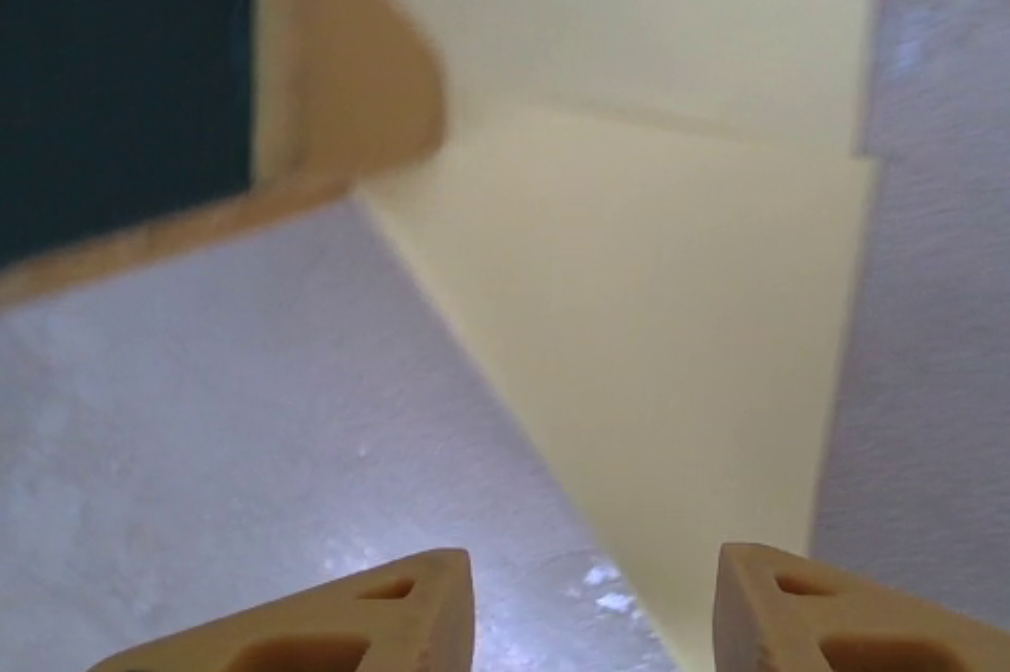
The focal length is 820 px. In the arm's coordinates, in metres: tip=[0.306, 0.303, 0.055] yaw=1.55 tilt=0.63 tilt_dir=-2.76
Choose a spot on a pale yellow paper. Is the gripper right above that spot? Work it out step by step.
Pale yellow paper: pixel (644, 281)
Where the gripper would land: (668, 521)
Offset right in the picture ≈ -0.004 m
Offset up in the picture ≈ 0.040 m
Picture right, in the arm's axes = (cos(yaw), sin(yaw)) = (cos(1.55), sin(1.55)) = (0.021, 1.000)
Picture up, in the arm's axes = (-sin(yaw), cos(yaw)) = (-1.000, 0.021)
Move = offset right × picture right + offset up × picture up = -0.004 × (0.021, 1.000) + 0.040 × (-1.000, 0.021) = (-0.040, -0.003) m
Goal = tip + move = (0.306, 0.303) + (-0.040, -0.003) = (0.266, 0.300) m
Length of the move = √((-0.040)² + (-0.003)²) = 0.040 m
Lined up (within 0.02 m)? 0.040 ≥ 0.02, so no
